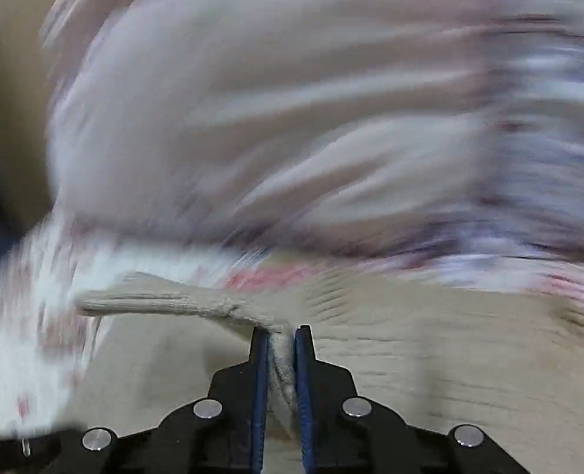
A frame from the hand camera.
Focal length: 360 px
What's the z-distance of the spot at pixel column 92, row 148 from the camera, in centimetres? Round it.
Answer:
33 cm, roughly.
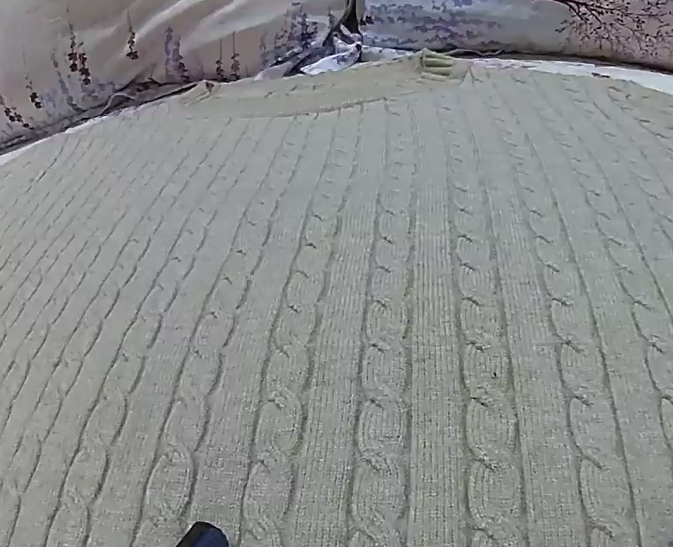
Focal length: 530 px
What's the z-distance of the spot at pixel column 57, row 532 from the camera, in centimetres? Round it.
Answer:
11 cm, roughly.
